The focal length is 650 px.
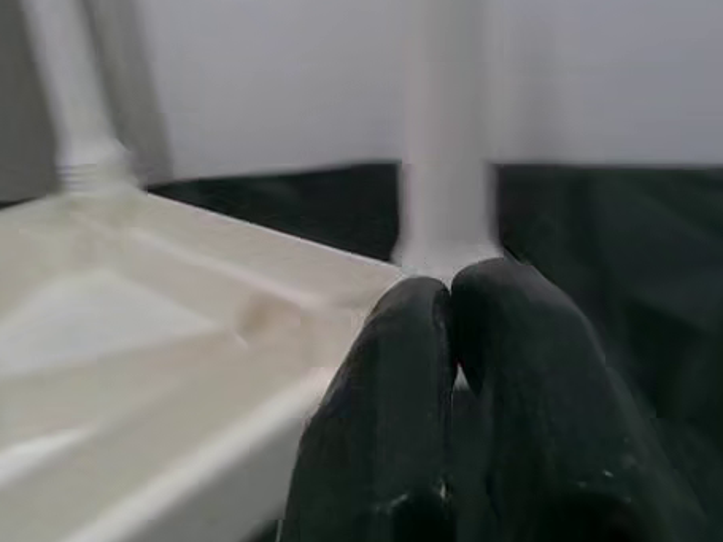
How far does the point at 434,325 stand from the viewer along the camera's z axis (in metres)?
0.076

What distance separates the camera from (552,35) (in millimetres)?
405

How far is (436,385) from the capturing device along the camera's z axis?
66 millimetres

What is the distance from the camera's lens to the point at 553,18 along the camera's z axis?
1.318ft

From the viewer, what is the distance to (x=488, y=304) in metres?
0.081

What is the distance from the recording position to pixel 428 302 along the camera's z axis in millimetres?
79

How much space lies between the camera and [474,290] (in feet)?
0.282

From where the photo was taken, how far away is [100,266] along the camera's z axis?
44.2 centimetres
